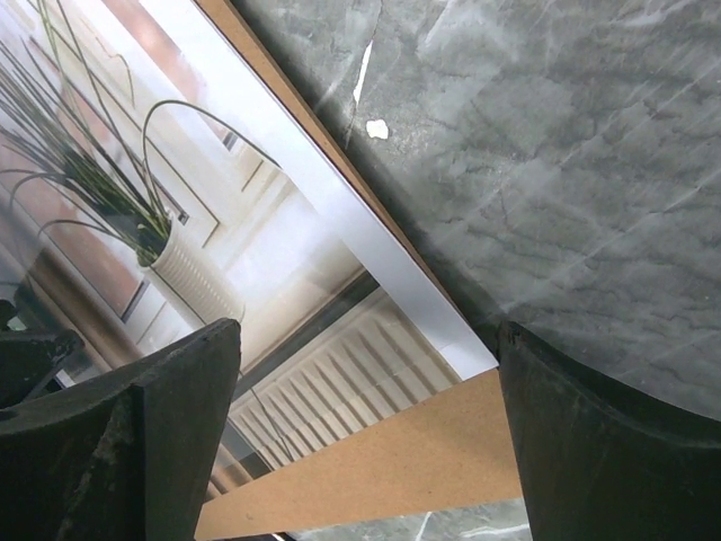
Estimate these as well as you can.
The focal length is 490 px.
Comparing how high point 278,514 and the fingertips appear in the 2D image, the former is lower.
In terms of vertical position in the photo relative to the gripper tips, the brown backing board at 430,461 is further down.
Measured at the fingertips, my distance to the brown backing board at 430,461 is 6.6cm.
